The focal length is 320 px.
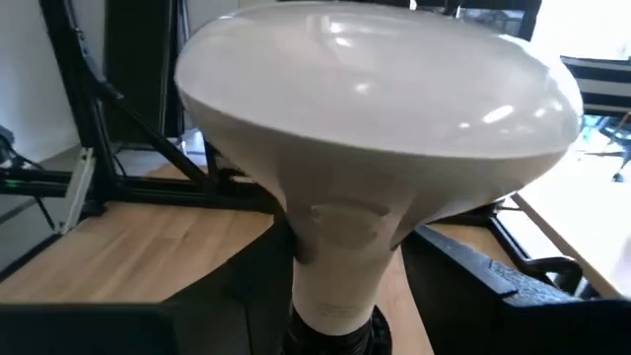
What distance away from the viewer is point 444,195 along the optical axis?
0.066m

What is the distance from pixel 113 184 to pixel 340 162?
659 mm

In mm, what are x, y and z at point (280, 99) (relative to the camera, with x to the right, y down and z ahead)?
(-9, -17, 68)

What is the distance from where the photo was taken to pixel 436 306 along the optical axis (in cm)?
8.0

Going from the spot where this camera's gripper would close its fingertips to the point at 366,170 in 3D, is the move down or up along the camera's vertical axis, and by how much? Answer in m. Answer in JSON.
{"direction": "up", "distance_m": 0.020}

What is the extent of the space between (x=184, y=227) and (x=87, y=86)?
0.883ft

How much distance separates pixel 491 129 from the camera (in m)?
0.063

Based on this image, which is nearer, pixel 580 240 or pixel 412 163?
pixel 412 163

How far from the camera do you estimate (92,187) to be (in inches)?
22.89

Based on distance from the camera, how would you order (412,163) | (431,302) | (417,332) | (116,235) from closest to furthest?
(412,163) < (431,302) < (417,332) < (116,235)

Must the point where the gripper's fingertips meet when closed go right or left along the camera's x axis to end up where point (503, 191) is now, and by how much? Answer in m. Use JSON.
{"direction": "right", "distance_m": 0.028}

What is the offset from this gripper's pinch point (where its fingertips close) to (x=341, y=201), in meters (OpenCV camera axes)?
(-0.006, -0.013, -0.037)

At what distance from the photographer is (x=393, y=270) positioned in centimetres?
47.2

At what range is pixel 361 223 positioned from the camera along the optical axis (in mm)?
77

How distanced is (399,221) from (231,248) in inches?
18.36

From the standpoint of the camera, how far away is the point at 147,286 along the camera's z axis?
16.60 inches

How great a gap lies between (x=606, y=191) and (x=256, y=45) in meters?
1.024

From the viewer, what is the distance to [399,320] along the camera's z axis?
393 millimetres

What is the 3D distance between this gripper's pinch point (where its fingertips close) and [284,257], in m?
0.032

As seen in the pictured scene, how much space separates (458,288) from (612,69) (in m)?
2.513

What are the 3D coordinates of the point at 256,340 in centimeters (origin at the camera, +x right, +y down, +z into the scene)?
(-1.3, 3.3, 6.4)

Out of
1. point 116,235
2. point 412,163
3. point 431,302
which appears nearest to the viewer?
point 412,163

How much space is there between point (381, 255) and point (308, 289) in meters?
0.029

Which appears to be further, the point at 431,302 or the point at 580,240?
the point at 580,240

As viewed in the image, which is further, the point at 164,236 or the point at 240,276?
the point at 164,236

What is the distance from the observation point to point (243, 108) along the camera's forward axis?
66 mm

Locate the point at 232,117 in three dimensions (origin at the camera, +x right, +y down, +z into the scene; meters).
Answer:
(-0.018, -0.013, 0.065)
